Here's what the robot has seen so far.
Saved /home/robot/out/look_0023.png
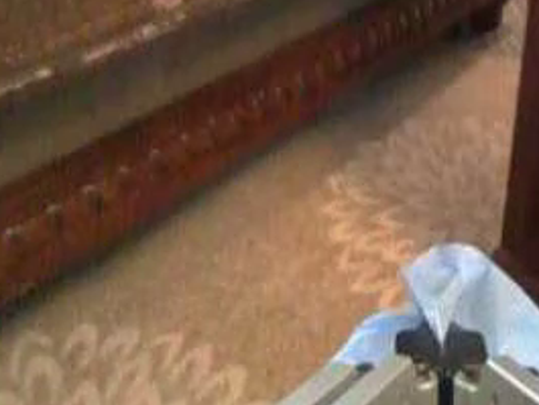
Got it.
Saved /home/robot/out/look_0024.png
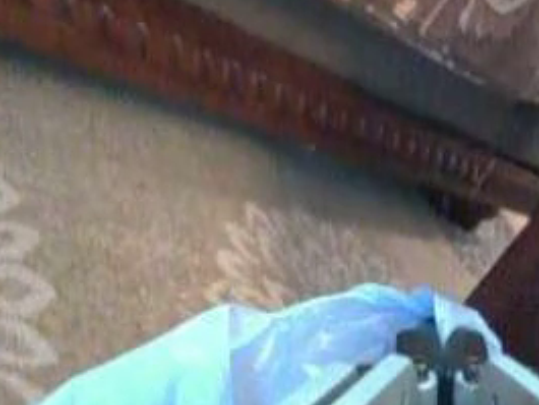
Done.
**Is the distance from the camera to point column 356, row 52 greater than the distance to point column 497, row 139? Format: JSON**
{"result": false}

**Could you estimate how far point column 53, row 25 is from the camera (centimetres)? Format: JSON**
{"result_cm": 66.7}

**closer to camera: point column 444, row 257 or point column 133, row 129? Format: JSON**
{"result": "point column 133, row 129"}

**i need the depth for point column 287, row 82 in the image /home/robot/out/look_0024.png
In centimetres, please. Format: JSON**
{"result_cm": 84.3}

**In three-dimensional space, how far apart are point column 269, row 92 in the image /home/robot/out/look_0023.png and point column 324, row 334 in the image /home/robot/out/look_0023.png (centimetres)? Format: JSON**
{"result_cm": 25.6}

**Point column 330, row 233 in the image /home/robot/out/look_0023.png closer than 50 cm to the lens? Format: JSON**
{"result": false}

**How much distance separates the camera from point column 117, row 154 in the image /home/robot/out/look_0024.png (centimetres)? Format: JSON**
{"result_cm": 79.8}

